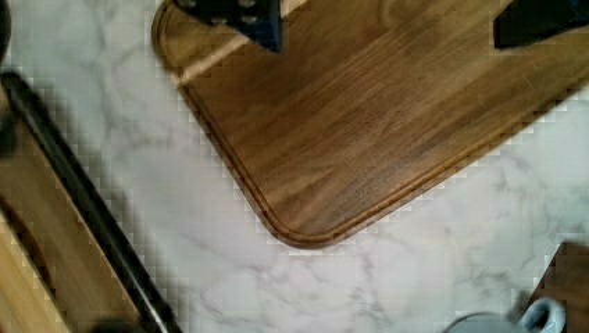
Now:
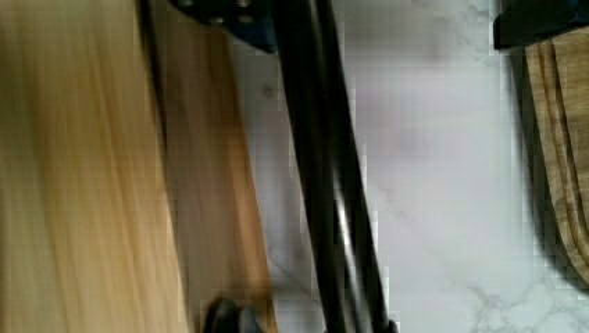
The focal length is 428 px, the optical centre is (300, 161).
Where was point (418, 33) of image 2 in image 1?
[175, 158]
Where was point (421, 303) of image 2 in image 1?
[229, 285]
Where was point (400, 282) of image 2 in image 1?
[216, 279]
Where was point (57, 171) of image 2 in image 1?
[12, 299]
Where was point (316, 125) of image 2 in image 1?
[105, 241]
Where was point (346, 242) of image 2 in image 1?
[134, 279]
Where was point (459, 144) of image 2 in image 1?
[215, 202]
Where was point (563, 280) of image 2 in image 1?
[288, 245]
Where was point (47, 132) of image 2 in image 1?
[4, 289]
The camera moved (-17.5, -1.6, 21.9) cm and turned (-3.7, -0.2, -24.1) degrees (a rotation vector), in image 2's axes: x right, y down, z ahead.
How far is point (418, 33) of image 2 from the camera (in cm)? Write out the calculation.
In image 1: (175, 158)
Lens distortion: small
Corrected for the turn = (175, 158) rotated by (3.7, 0.2, 24.1) degrees = (194, 80)
Disparity in x = 194 − 418 = -224 px
Pixels from centre = 194 − 300 = -106 px
Depth = (focal length × move right − pixels from centre × move ahead) ÷ disparity = (428 × (-17.5) − (-106) × 21.9) ÷ (-224) = (-7490 − (-2321.4)) ÷ (-224) = -5168.6 ÷ (-224) = 23.1 cm
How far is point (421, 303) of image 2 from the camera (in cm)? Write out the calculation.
In image 1: (229, 285)
Lens distortion: small
Corrected for the turn = (229, 285) rotated by (3.7, 0.2, 24.1) degrees = (193, 218)
Disparity in x = 193 − 421 = -228 px
Pixels from centre = 193 − 300 = -107 px
Depth = (focal length × move right − pixels from centre × move ahead) ÷ disparity = (428 × (-17.5) − (-107) × 21.9) ÷ (-228) = (-7490 − (-2343.3)) ÷ (-228) = -5146.7 ÷ (-228) = 22.6 cm
